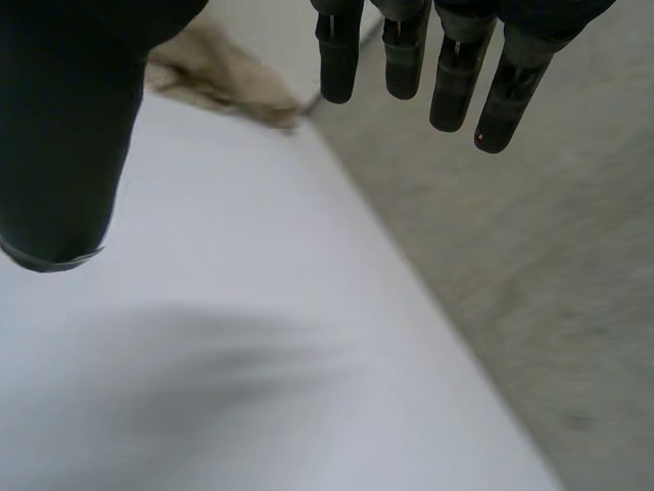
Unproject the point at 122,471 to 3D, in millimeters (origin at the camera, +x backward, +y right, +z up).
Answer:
(-188, -95, -108)

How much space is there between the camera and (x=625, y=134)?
54.7 centimetres

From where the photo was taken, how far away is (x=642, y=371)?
1.634 ft

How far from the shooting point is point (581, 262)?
0.557 m

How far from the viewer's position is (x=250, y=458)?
0.240 meters

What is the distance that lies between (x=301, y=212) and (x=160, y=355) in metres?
0.328

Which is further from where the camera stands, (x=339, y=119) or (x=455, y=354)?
(x=339, y=119)

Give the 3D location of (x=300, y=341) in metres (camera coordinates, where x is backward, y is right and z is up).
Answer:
(-0.351, -0.020, -0.086)

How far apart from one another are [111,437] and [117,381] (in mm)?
30

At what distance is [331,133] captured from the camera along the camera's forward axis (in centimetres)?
88.6

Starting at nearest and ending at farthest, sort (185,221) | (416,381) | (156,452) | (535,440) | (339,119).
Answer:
(156,452) < (185,221) < (416,381) < (535,440) < (339,119)

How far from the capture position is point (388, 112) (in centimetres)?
80.0

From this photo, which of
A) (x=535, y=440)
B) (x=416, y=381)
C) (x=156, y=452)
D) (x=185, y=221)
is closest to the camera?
(x=156, y=452)

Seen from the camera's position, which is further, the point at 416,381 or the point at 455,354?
the point at 455,354

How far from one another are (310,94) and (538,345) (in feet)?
2.238

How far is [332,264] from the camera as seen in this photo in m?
0.498

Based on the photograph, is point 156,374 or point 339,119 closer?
point 156,374

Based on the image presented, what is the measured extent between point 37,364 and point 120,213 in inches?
5.43

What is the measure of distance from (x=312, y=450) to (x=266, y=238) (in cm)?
21.8

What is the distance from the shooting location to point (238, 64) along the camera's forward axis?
0.577m

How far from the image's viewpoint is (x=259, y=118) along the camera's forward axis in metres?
0.652

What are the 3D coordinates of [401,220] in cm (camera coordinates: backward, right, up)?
(-74.4, 14.3, 4.0)

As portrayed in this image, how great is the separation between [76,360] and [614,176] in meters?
0.647
